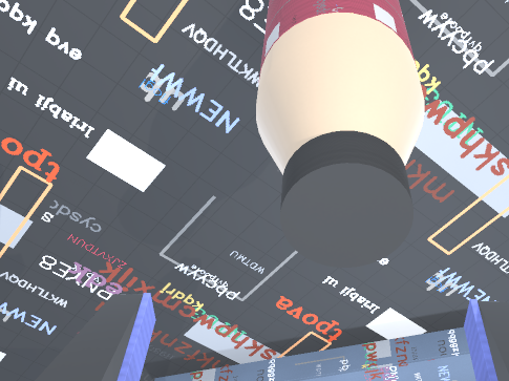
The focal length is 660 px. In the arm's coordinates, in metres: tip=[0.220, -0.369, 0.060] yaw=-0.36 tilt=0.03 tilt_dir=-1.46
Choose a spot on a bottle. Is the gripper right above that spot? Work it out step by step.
Bottle: at (340, 125)
Where the gripper would land: (310, 224)
Gap right in the image ≈ 0.007 m
Gap up in the image ≈ 0.015 m
Image right, in the arm's axes = (cos(yaw), sin(yaw)) = (cos(-0.36), sin(-0.36)) = (0.936, -0.352)
Image up, in the arm's axes = (-sin(yaw), cos(yaw)) = (0.352, 0.936)
Move = gap right * image right + gap up * image up = 0.007 * (0.936, -0.352) + 0.015 * (0.352, 0.936) = (0.012, 0.012) m
New position = tip + move = (0.220, -0.369) + (0.012, 0.012) = (0.232, -0.357) m
Length of the move = sqrt(0.012^2 + 0.012^2) = 0.017 m
Lined up (within 0.02 m)? 0.017 < 0.02, so yes
